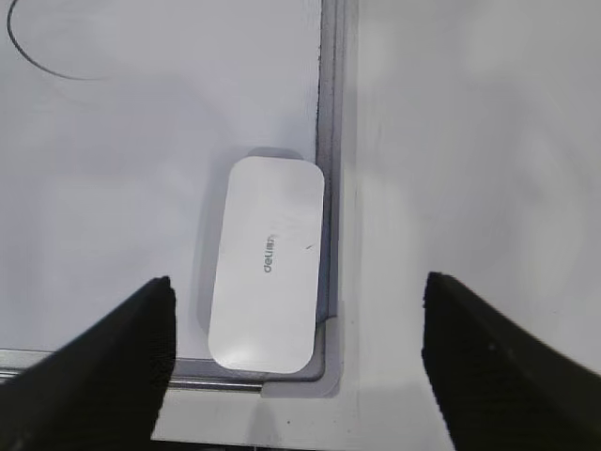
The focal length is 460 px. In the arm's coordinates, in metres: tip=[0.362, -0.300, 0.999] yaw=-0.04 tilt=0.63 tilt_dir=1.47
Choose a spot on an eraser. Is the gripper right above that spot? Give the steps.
Eraser: pixel (266, 263)
Spot straight below the gripper: (282, 304)
Error right in the image: about -0.010 m
Error up in the image: about 0.025 m
Image right, in the arm's axes = (cos(yaw), sin(yaw)) = (cos(-0.04), sin(-0.04)) = (0.999, -0.040)
Image up, in the arm's axes = (-sin(yaw), cos(yaw)) = (0.040, 0.999)
Move = error right * image right + error up * image up = -0.010 * (0.999, -0.040) + 0.025 * (0.040, 0.999) = (-0.009, 0.025) m
Goal = tip + move = (0.362, -0.300) + (-0.009, 0.025) = (0.353, -0.275) m
Length of the move = sqrt((-0.009)^2 + 0.025^2) = 0.027 m
Lined up (within 0.02 m)? 0.027 >= 0.02, so no
